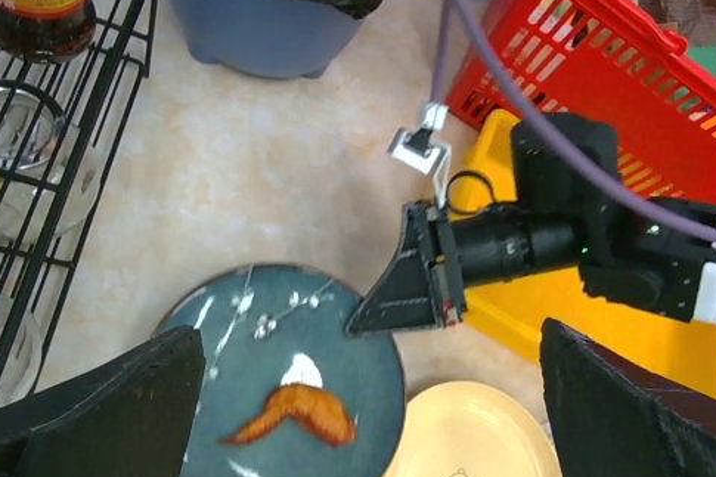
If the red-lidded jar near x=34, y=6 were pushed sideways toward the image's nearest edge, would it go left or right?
left

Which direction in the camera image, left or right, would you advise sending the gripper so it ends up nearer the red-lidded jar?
left

